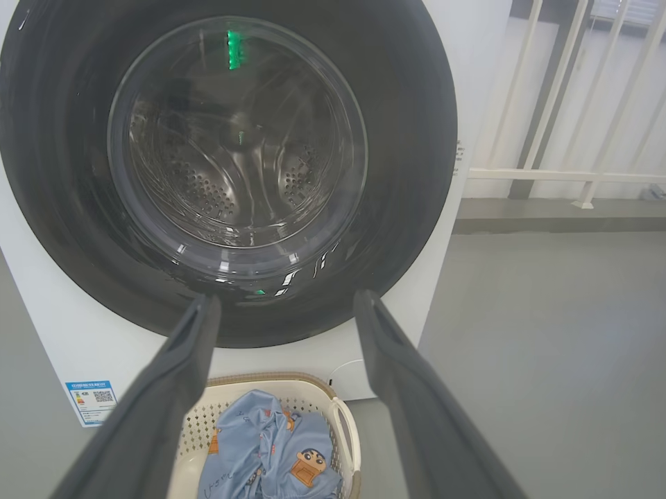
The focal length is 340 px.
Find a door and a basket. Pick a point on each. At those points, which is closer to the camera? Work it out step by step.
Door: at (60, 172), depth ~ 34.0 cm
Basket: at (307, 396), depth ~ 51.3 cm
Depths: 34.0 < 51.3
Closer to the camera: door
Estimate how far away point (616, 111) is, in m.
1.22
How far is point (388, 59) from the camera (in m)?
0.32
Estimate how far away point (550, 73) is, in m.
1.19
